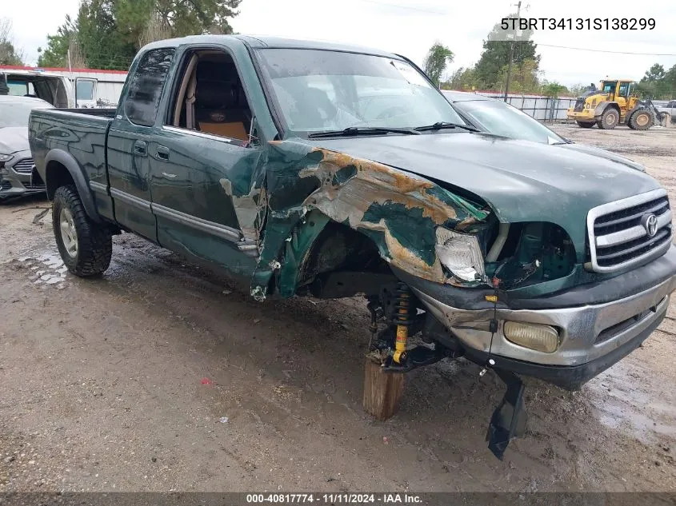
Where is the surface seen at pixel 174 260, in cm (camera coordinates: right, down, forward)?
(-171, 8, 581)

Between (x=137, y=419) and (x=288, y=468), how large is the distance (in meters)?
0.95

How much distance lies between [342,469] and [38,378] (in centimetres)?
206

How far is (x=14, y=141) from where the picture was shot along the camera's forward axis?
8.45 meters

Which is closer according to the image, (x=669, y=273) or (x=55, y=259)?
(x=669, y=273)

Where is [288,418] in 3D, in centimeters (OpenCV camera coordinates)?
(-28, 93, 311)

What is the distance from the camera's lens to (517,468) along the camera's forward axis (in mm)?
2764

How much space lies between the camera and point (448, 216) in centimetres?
218

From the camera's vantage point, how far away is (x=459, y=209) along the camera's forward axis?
2.17 m

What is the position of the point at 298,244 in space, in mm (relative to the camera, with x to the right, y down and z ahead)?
(-208, -46, 2887)

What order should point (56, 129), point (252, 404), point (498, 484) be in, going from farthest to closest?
point (56, 129) → point (252, 404) → point (498, 484)

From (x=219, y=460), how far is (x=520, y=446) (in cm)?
156

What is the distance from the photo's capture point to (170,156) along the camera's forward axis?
12.1 feet

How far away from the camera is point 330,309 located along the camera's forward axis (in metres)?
4.60

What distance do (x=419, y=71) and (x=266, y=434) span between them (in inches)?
115

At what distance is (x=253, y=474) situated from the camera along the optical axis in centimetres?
267

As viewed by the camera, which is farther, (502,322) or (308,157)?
(308,157)

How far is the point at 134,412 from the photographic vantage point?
3.14 meters

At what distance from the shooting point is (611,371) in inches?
149

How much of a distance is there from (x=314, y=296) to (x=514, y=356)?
1.34 m

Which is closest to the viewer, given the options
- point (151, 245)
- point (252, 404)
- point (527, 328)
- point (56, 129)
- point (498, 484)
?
point (527, 328)

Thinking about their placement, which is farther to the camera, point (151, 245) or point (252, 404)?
point (151, 245)

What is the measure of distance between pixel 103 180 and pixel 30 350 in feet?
4.79
